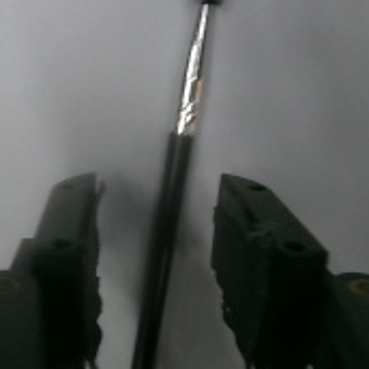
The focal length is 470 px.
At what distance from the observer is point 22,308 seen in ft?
0.20

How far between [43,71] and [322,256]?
73 millimetres

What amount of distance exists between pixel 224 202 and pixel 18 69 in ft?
0.19

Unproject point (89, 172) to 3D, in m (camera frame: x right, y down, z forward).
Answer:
(-0.023, -0.003, 0.112)

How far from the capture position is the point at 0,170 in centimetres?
10.9

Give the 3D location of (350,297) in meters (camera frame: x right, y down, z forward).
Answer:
(0.023, 0.016, 0.070)

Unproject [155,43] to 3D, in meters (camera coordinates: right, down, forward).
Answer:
(-0.007, -0.033, 0.109)

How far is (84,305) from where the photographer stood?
0.238ft

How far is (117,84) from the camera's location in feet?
0.36

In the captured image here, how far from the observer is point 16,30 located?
105mm

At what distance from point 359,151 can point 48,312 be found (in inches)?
3.30

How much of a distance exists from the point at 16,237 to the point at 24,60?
0.04m

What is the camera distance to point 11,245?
0.366 ft

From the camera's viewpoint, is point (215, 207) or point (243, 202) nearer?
point (243, 202)

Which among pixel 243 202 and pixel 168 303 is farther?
pixel 168 303

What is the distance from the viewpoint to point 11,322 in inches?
2.31

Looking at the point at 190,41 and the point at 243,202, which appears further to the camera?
the point at 190,41

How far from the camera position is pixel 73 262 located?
0.229ft

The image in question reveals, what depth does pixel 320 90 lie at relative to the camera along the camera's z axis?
0.12 metres

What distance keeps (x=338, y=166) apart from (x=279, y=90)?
0.02 m

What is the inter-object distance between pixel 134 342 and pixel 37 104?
0.07m
